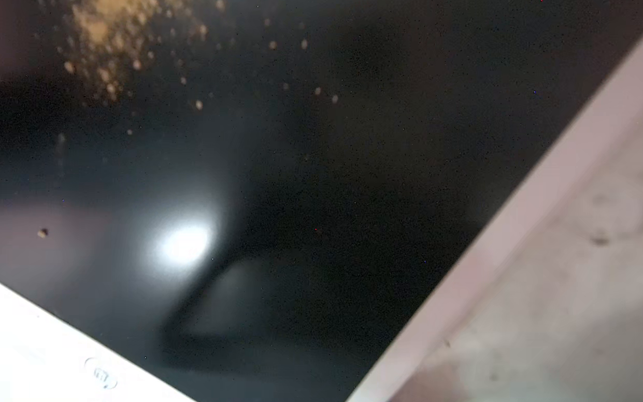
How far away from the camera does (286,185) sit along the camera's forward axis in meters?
0.08

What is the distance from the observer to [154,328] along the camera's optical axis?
0.11m

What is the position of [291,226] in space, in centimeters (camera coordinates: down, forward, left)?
(0.6, 8.6, 0.8)

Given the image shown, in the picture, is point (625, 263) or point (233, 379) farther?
point (233, 379)

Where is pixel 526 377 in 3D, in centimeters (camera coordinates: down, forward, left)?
(3.9, 9.1, -4.6)

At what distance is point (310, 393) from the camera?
105 millimetres

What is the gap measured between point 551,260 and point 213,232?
75 millimetres

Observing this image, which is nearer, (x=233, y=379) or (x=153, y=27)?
(x=153, y=27)

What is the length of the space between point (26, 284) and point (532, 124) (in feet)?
0.53

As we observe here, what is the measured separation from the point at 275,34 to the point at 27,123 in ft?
0.26

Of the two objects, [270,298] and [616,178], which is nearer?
[616,178]

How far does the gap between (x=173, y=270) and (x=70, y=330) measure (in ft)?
0.21

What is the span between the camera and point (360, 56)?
7.3 cm

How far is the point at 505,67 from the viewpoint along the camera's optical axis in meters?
0.07

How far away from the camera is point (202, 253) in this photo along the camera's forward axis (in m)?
0.09

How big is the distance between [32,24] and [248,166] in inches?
2.59

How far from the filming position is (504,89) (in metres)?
0.07

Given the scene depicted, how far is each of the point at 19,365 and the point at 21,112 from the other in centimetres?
12.7

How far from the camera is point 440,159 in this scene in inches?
3.02

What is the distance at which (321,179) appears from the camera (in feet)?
0.27

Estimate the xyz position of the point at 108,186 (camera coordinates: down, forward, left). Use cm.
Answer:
(-0.4, 9.0, 6.1)
